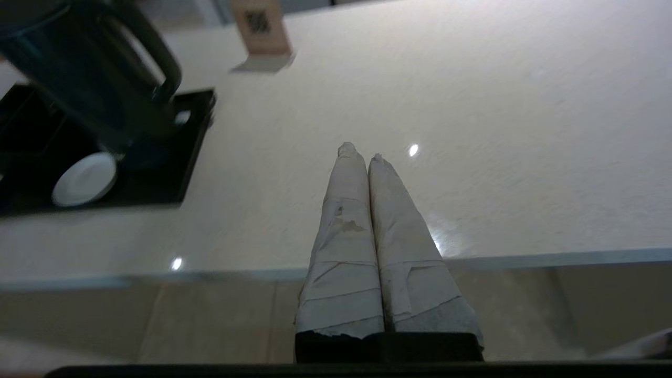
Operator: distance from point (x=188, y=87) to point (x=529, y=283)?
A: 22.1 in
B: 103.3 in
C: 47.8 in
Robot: C: 47.8 in
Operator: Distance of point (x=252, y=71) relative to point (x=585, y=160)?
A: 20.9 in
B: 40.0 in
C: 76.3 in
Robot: A: 20.9 in
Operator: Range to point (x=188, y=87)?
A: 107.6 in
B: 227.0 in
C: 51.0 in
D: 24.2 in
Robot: D: 24.2 in
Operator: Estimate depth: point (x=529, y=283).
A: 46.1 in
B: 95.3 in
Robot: A: 46.1 in
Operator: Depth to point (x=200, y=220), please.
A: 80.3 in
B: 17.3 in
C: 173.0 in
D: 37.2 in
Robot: B: 17.3 in
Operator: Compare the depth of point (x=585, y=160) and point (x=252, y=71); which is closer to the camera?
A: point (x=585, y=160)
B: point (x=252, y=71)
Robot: A: point (x=585, y=160)
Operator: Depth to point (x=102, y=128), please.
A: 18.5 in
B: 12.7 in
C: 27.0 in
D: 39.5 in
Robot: A: 18.5 in
